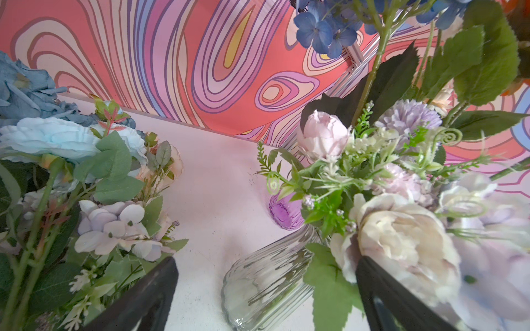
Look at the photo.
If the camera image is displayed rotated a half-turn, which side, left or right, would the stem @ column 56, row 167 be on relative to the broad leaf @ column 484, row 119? right
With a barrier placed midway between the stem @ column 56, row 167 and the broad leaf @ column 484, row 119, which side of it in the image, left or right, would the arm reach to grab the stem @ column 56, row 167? left
